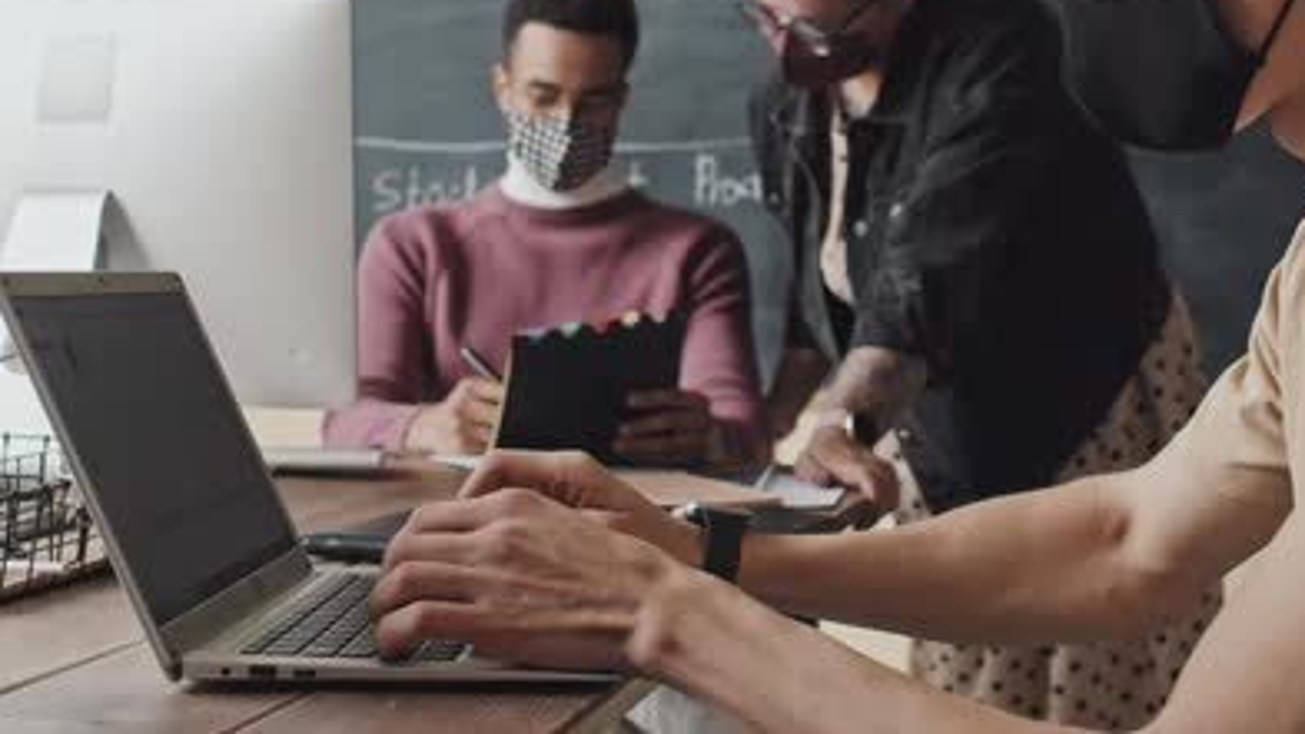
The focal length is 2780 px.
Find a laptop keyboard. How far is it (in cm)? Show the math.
Position in the image: (337, 626)
Endpoints: (250, 642), (463, 645)
Apparent size = √((463 - 250)² + (645 - 642)²) = 213 px
Physical size ≈ 10.7 cm
Distance = focal length × physical size / apparent size = 2780 × 10.7 / 213 = 139.7 cm
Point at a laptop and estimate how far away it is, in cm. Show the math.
Position in the image: (197, 493)
Endpoints: (11, 274), (350, 679)
Apparent size = √((350 - 11)² + (679 - 274)²) = 528 px
Physical size ≈ 26.8 cm
Distance = focal length × physical size / apparent size = 2780 × 26.8 / 528 = 141.1 cm
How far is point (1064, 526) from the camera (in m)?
1.561
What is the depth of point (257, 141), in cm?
176.7
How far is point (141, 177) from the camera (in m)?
1.786
